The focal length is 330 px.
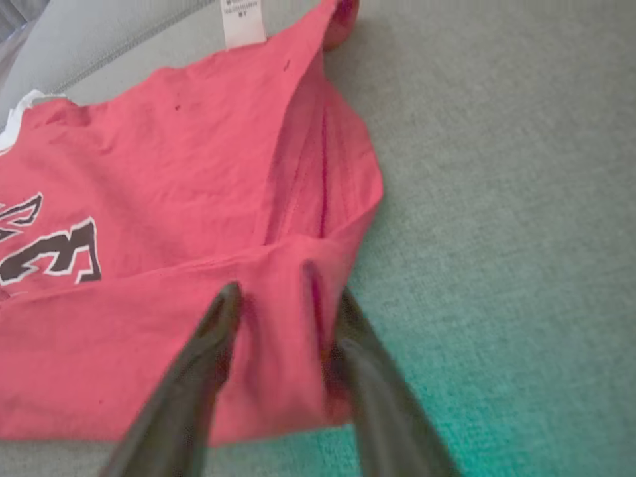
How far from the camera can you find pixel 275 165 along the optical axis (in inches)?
5.70

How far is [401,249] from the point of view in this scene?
12.7cm

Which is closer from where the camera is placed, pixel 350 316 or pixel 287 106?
pixel 350 316

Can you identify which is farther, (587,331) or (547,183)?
(547,183)

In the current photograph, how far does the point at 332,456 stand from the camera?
101mm

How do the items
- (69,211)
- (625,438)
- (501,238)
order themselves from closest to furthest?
(625,438)
(501,238)
(69,211)

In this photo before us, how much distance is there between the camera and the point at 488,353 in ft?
0.35

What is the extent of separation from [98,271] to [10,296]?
2.53 inches

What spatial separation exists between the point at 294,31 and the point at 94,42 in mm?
459

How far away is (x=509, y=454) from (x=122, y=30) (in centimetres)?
62.6

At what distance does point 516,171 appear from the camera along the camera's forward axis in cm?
13.1

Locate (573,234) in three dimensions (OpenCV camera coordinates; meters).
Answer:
(0.083, -0.001, 0.115)

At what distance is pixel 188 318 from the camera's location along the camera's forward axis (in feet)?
0.39

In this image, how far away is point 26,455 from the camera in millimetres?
123

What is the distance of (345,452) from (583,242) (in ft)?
0.34

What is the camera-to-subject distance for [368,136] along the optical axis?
155mm

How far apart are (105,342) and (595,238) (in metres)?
0.19

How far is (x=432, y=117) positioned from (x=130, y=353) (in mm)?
163

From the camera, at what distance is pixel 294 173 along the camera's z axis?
0.15 m

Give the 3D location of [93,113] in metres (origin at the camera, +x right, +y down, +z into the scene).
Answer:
(-0.162, -0.091, 0.223)

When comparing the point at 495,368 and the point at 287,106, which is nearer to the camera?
the point at 495,368

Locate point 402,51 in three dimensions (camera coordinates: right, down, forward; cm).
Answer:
(4.2, -9.5, 17.8)

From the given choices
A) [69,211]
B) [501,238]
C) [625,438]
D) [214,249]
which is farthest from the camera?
[69,211]
